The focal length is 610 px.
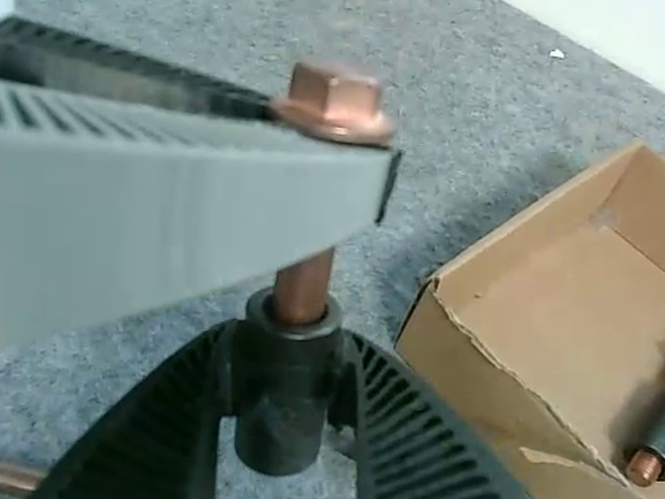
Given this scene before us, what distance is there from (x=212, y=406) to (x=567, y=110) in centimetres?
36.9

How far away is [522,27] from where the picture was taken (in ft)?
1.534

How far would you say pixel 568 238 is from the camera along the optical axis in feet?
1.051

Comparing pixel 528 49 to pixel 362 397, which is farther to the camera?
pixel 528 49

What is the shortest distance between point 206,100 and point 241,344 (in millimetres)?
45

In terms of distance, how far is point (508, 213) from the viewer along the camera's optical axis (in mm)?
328

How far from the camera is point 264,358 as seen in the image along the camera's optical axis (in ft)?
0.360

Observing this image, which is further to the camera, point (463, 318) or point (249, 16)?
point (249, 16)

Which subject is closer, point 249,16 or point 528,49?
point 249,16

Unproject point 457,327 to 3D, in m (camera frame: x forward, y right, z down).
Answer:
(0.211, 0.043, 0.027)

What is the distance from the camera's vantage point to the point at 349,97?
0.095 metres

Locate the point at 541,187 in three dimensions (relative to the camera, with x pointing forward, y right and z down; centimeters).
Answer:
(34.7, 11.9, -3.5)

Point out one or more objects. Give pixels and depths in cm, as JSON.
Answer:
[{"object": "black sleeve", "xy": [283, 401], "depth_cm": 11.3}]

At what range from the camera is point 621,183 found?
1.032ft

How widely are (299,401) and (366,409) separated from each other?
0.67 inches

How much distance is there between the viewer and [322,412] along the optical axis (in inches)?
4.68

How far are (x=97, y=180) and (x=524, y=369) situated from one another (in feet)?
0.781

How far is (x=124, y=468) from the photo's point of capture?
8.5cm
